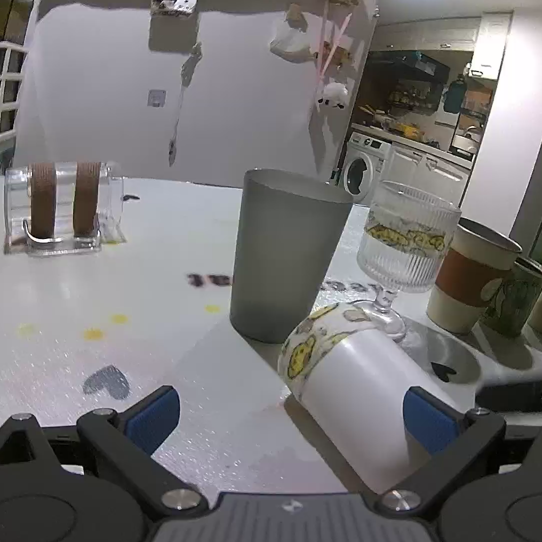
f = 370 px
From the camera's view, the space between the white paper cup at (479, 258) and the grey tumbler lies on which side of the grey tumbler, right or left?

right

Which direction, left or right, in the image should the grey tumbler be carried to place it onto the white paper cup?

right

